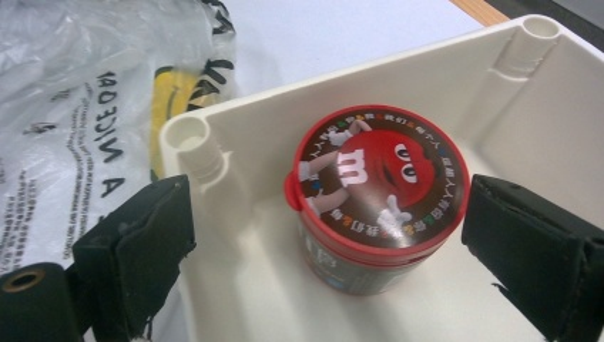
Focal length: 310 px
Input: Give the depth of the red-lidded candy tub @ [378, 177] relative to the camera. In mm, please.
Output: Somewhere near 109 mm.
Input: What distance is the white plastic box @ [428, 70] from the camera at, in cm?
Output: The white plastic box @ [428, 70] sits about 14.9 cm away.
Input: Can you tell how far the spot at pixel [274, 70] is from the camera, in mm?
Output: Approximately 250 mm.
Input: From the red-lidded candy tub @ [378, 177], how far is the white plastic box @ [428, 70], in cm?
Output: ~7.3 cm
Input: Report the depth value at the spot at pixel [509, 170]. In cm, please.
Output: Maybe 18.9 cm.
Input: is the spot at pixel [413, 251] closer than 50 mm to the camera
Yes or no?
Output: no
